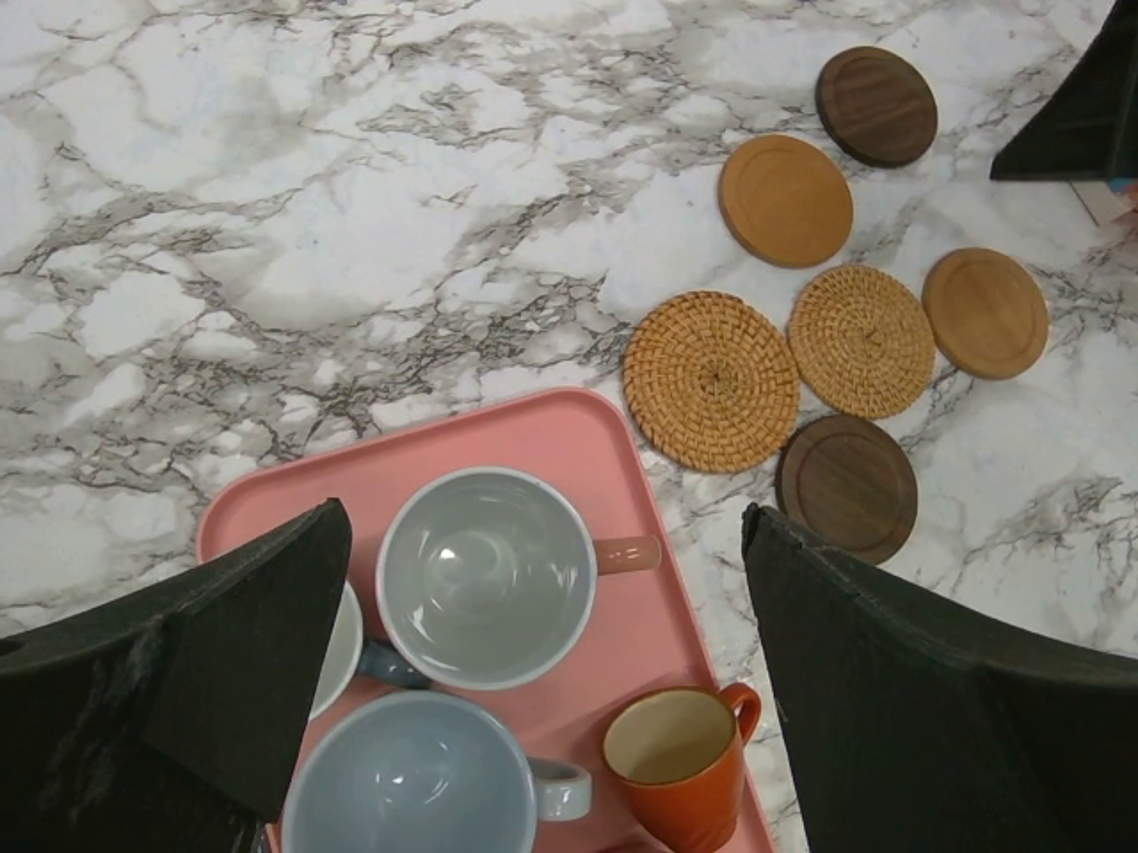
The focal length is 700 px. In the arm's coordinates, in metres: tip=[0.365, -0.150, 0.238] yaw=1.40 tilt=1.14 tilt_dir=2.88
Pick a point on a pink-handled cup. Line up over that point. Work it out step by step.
Pink-handled cup: pixel (488, 567)
Going straight down, the gripper lands at: (477, 573)
Gap right in the image ~ 0.005 m
Gap up in the image ~ 0.003 m
Image right, in the arm's axes = (cos(yaw), sin(yaw)) = (cos(1.40), sin(1.40)) = (0.170, 0.985)
Image up, in the arm's axes = (-sin(yaw), cos(yaw)) = (-0.985, 0.170)
Move = gap right * image right + gap up * image up = 0.005 * (0.170, 0.985) + 0.003 * (-0.985, 0.170) = (-0.002, 0.005) m
Goal = tip + move = (0.365, -0.150) + (-0.002, 0.005) = (0.363, -0.145) m
Distance to move = sqrt((-0.002)**2 + 0.005**2) = 0.005 m
Already lined up (within 0.02 m)? 0.005 < 0.02, so yes
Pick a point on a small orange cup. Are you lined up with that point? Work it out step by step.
Small orange cup: pixel (673, 745)
Going straight down, the gripper lands at: (477, 573)
Gap right in the image ~ 0.095 m
Gap up in the image ~ -0.078 m
Image right, in the arm's axes = (cos(yaw), sin(yaw)) = (cos(1.40), sin(1.40)) = (0.170, 0.985)
Image up, in the arm's axes = (-sin(yaw), cos(yaw)) = (-0.985, 0.170)
Move = gap right * image right + gap up * image up = 0.095 * (0.170, 0.985) + (-0.078) * (-0.985, 0.170) = (0.093, 0.080) m
Goal = tip + move = (0.365, -0.150) + (0.093, 0.080) = (0.458, -0.070) m
Distance to move = sqrt(0.093**2 + 0.080**2) = 0.123 m
Lined up (within 0.02 m)? 0.123 >= 0.02, so no
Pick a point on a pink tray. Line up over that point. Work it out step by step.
Pink tray: pixel (566, 436)
Going straight down, the gripper lands at: (477, 573)
Gap right in the image ~ 0.047 m
Gap up in the image ~ 0.075 m
Image right, in the arm's axes = (cos(yaw), sin(yaw)) = (cos(1.40), sin(1.40)) = (0.170, 0.985)
Image up, in the arm's axes = (-sin(yaw), cos(yaw)) = (-0.985, 0.170)
Move = gap right * image right + gap up * image up = 0.047 * (0.170, 0.985) + 0.075 * (-0.985, 0.170) = (-0.066, 0.059) m
Goal = tip + move = (0.365, -0.150) + (-0.066, 0.059) = (0.299, -0.091) m
Distance to move = sqrt((-0.066)**2 + 0.059**2) = 0.089 m
Already lined up (within 0.02 m)? 0.089 >= 0.02, so no
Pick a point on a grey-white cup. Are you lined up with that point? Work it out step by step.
Grey-white cup: pixel (420, 773)
Going straight down, the gripper lands at: (477, 573)
Gap right in the image ~ -0.022 m
Gap up in the image ~ -0.085 m
Image right, in the arm's axes = (cos(yaw), sin(yaw)) = (cos(1.40), sin(1.40)) = (0.170, 0.985)
Image up, in the arm's axes = (-sin(yaw), cos(yaw)) = (-0.985, 0.170)
Move = gap right * image right + gap up * image up = -0.022 * (0.170, 0.985) + (-0.085) * (-0.985, 0.170) = (0.080, -0.036) m
Goal = tip + move = (0.365, -0.150) + (0.080, -0.036) = (0.445, -0.186) m
Distance to move = sqrt(0.080**2 + (-0.036)**2) = 0.088 m
Lined up (within 0.02 m)? 0.088 >= 0.02, so no
